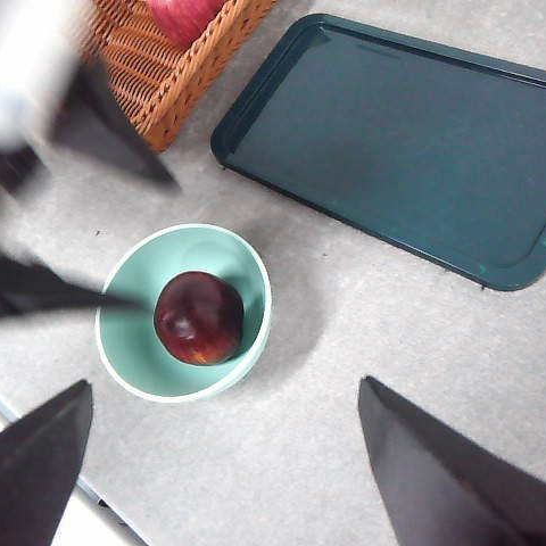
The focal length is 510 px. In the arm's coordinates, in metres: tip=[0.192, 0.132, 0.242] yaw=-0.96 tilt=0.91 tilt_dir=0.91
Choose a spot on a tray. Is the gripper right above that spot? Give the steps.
Tray: pixel (410, 137)
Spot straight below the gripper: (351, 484)
Error right in the picture ≈ 0.069 m
Error up in the picture ≈ 0.235 m
Picture right, in the arm's axes = (cos(yaw), sin(yaw)) = (cos(-0.96), sin(-0.96)) = (0.574, -0.819)
Picture up, in the arm's axes = (-sin(yaw), cos(yaw)) = (0.819, 0.574)
Move = error right * picture right + error up * picture up = 0.069 * (0.574, -0.819) + 0.235 * (0.819, 0.574) = (0.232, 0.078) m
New position = tip + move = (0.192, 0.132) + (0.232, 0.078) = (0.424, 0.210) m
Distance to move = sqrt(0.232^2 + 0.078^2) = 0.245 m
Lined up (within 0.02 m)? 0.245 >= 0.02, so no
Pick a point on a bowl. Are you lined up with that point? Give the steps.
Bowl: pixel (123, 342)
Spot straight below the gripper: (351, 484)
Error right in the picture ≈ -0.129 m
Error up in the picture ≈ 0.082 m
Picture right, in the arm's axes = (cos(yaw), sin(yaw)) = (cos(-0.96), sin(-0.96)) = (0.574, -0.819)
Picture up, in the arm's axes = (-sin(yaw), cos(yaw)) = (0.819, 0.574)
Move = error right * picture right + error up * picture up = -0.129 * (0.574, -0.819) + 0.082 * (0.819, 0.574) = (-0.007, 0.153) m
New position = tip + move = (0.192, 0.132) + (-0.007, 0.153) = (0.185, 0.285) m
Distance to move = sqrt((-0.007)^2 + 0.153^2) = 0.153 m
Lined up (within 0.02 m)? 0.153 >= 0.02, so no
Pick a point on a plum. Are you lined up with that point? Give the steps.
Plum: pixel (199, 317)
Spot straight below the gripper: (351, 484)
Error right in the picture ≈ -0.070 m
Error up in the picture ≈ 0.086 m
Picture right, in the arm's axes = (cos(yaw), sin(yaw)) = (cos(-0.96), sin(-0.96)) = (0.574, -0.819)
Picture up, in the arm's axes = (-sin(yaw), cos(yaw)) = (0.819, 0.574)
Move = error right * picture right + error up * picture up = -0.070 * (0.574, -0.819) + 0.086 * (0.819, 0.574) = (0.030, 0.107) m
New position = tip + move = (0.192, 0.132) + (0.030, 0.107) = (0.222, 0.239) m
Distance to move = sqrt(0.030^2 + 0.107^2) = 0.111 m
Lined up (within 0.02 m)? 0.111 >= 0.02, so no
